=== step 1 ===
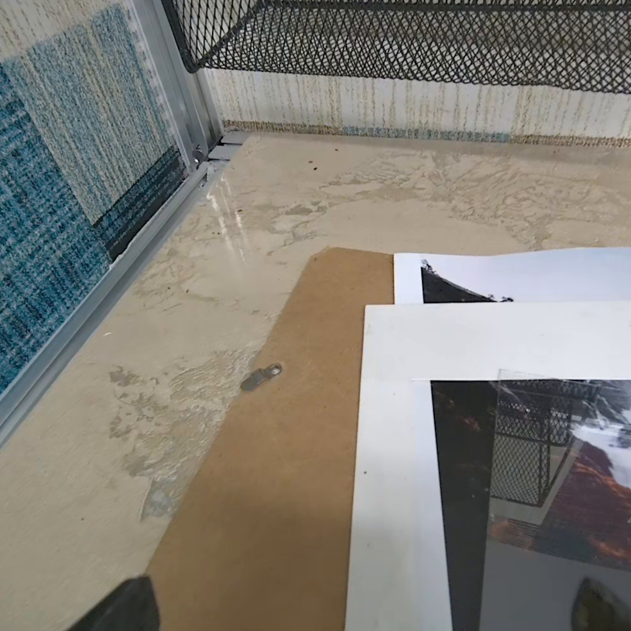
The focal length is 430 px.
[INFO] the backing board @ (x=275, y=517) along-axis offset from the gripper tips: 6.9 cm
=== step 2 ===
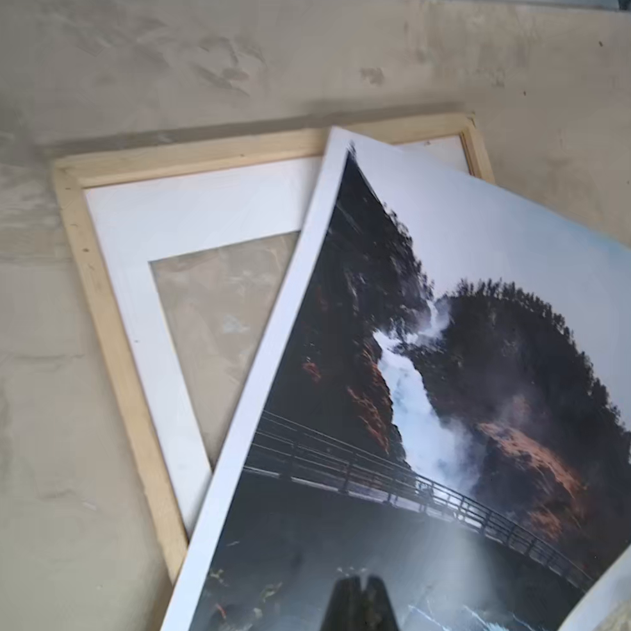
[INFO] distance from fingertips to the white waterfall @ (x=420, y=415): 24.2 cm
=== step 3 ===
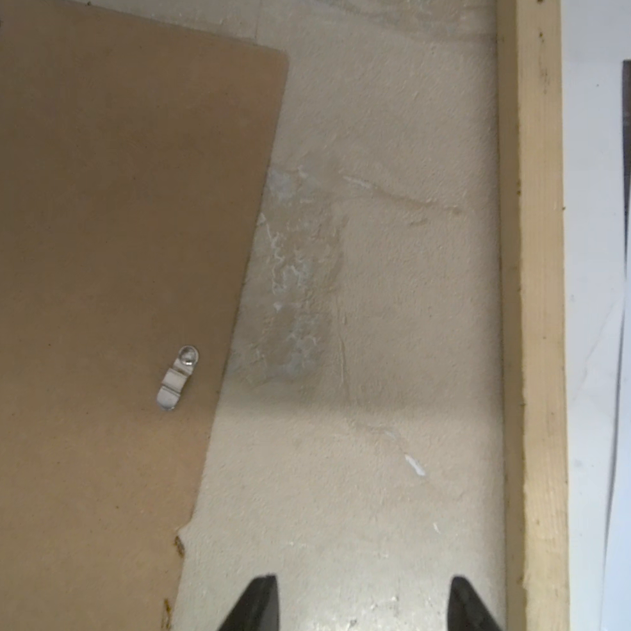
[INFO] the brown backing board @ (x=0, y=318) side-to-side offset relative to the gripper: Left 13.5 cm
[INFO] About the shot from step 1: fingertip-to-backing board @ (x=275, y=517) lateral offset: Left 3.3 cm
